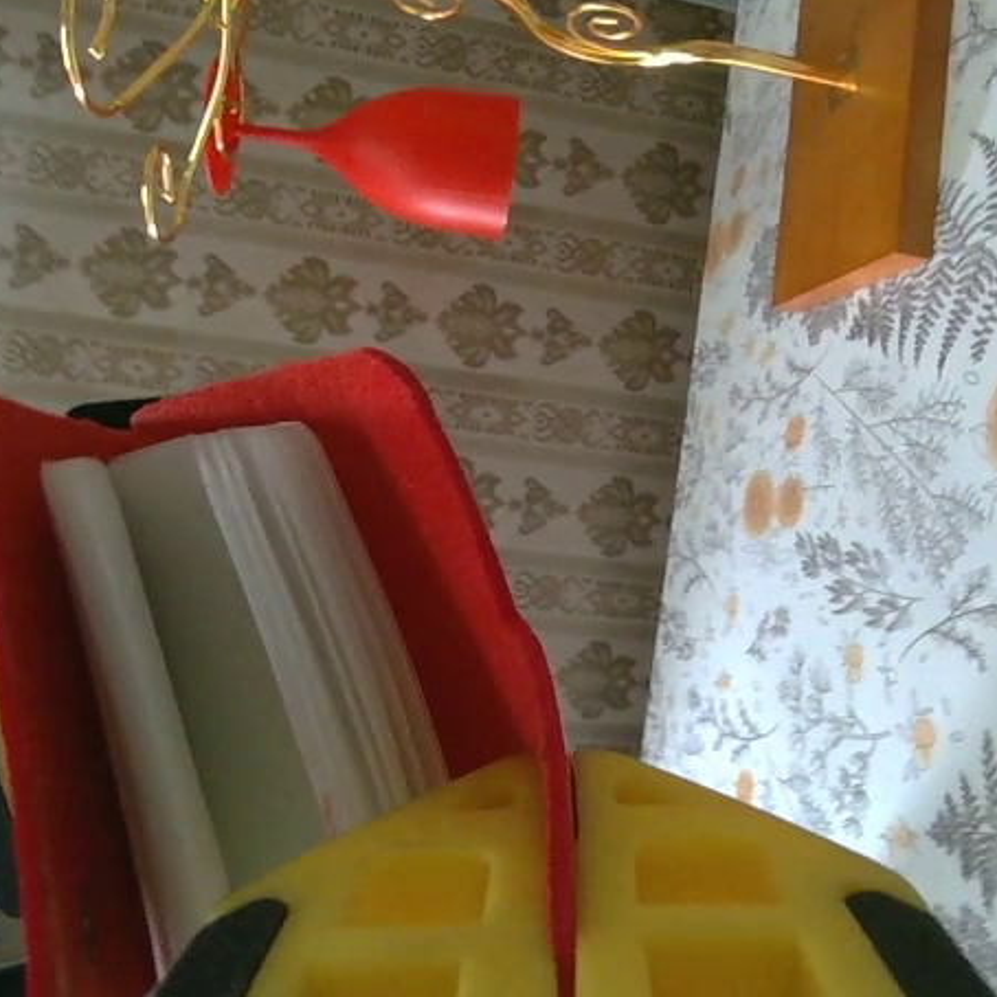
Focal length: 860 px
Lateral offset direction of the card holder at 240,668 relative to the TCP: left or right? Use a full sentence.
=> Relative to the gripper, the card holder at 240,668 is on the left.
